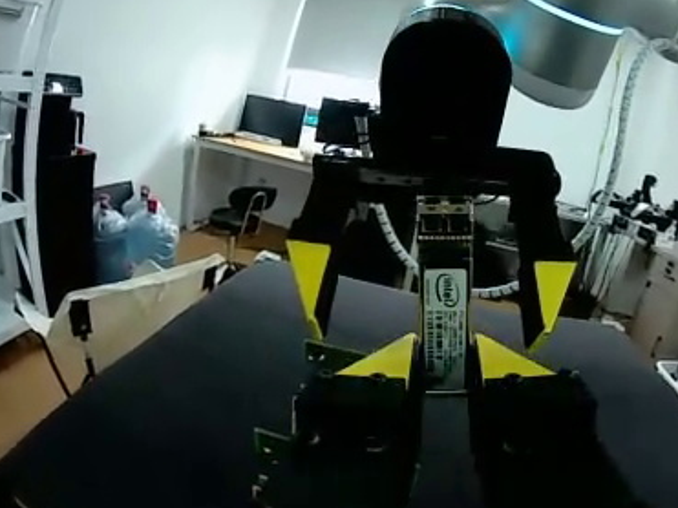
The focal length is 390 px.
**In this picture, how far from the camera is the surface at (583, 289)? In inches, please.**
It's roughly 88.3 inches from the lens.

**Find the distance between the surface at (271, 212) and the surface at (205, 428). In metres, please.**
roughly 3.055 metres

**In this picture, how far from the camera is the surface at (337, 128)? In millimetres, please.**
Somewhere near 2734 millimetres.

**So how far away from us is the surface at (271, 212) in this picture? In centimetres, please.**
Roughly 329.0 centimetres from the viewpoint.

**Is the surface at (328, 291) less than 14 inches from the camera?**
yes

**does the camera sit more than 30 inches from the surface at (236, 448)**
no

